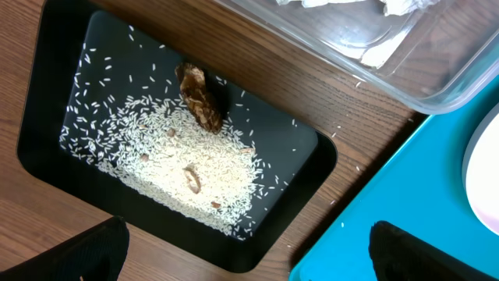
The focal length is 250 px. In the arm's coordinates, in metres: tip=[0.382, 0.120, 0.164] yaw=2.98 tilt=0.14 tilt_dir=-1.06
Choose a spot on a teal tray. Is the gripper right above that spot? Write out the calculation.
Teal tray: pixel (413, 195)
Where the gripper would land: (264, 117)
Offset right in the picture ~ 0.162 m
Offset up in the picture ~ -0.080 m
Picture right, in the arm's axes = (cos(yaw), sin(yaw)) = (cos(2.98), sin(2.98)) = (-0.987, 0.161)
Picture up, in the arm's axes = (-sin(yaw), cos(yaw)) = (-0.161, -0.987)
Move = offset right * picture right + offset up * picture up = 0.162 * (-0.987, 0.161) + (-0.080) * (-0.161, -0.987) = (-0.147, 0.105) m
Target = tip + move = (0.382, 0.120) + (-0.147, 0.105) = (0.235, 0.225) m
Distance to move = sqrt((-0.147)**2 + 0.105**2) = 0.181 m
Lined up (within 0.02 m)? 0.181 >= 0.02, so no
